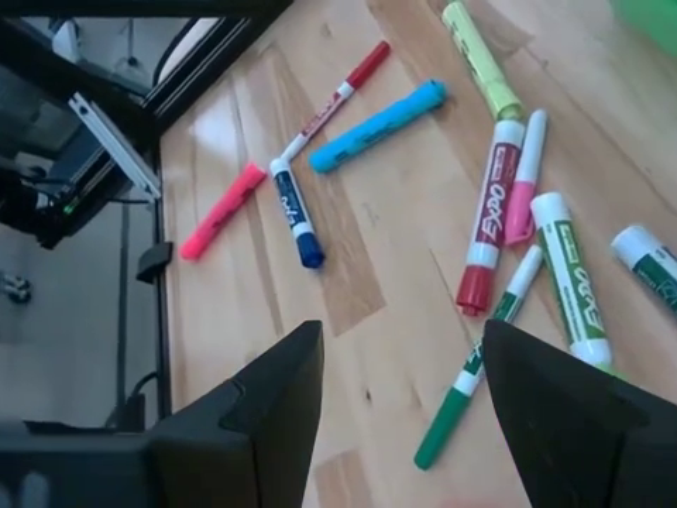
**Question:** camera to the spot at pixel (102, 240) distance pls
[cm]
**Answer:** Approximately 264.0 cm.

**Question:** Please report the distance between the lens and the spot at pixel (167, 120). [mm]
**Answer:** 610 mm.

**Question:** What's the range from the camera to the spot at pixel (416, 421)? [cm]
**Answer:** It's 26.0 cm away.

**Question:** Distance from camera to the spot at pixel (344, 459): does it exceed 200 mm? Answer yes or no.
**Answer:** Yes.

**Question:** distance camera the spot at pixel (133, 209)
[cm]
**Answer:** Estimated at 253.2 cm.

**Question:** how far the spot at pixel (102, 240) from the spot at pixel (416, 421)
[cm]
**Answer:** That's roughly 275.2 cm.

